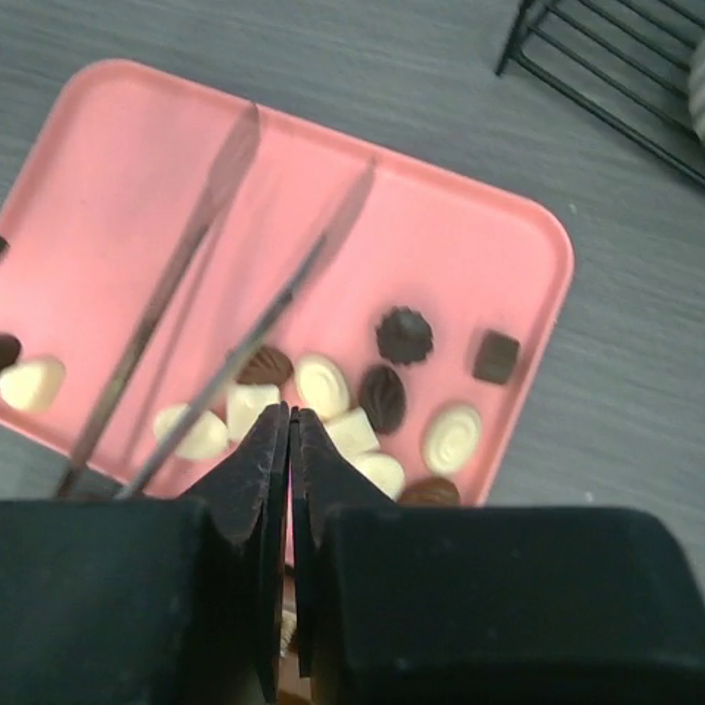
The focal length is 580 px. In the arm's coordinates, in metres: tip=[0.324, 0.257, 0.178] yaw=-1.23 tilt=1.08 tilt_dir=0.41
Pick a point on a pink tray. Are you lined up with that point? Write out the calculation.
Pink tray: at (445, 246)
Going straight down, the gripper lands at: (330, 446)
Offset right in the picture ≈ 0.062 m
Offset up in the picture ≈ 0.106 m
Picture right, in the arm's axes = (cos(yaw), sin(yaw)) = (cos(-1.23), sin(-1.23)) = (0.334, -0.942)
Picture up, in the arm's axes = (-sin(yaw), cos(yaw)) = (0.942, 0.334)
Move = offset right × picture right + offset up × picture up = 0.062 × (0.334, -0.942) + 0.106 × (0.942, 0.334) = (0.121, -0.023) m
Goal = tip + move = (0.324, 0.257) + (0.121, -0.023) = (0.445, 0.234) m
Length of the move = √(0.121² + (-0.023)²) = 0.123 m
Lined up (within 0.02 m)? 0.123 ≥ 0.02, so no
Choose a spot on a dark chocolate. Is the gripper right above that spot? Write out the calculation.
Dark chocolate: at (382, 397)
Going straight down, the gripper lands at: (330, 446)
Offset right in the picture ≈ 0.027 m
Offset up in the picture ≈ 0.023 m
Picture right, in the arm's axes = (cos(yaw), sin(yaw)) = (cos(-1.23), sin(-1.23)) = (0.334, -0.942)
Picture up, in the arm's axes = (-sin(yaw), cos(yaw)) = (0.942, 0.334)
Move = offset right × picture right + offset up × picture up = 0.027 × (0.334, -0.942) + 0.023 × (0.942, 0.334) = (0.031, -0.018) m
Goal = tip + move = (0.324, 0.257) + (0.031, -0.018) = (0.355, 0.239) m
Length of the move = √(0.031² + (-0.018)²) = 0.036 m
Lined up (within 0.02 m)? 0.036 ≥ 0.02, so no
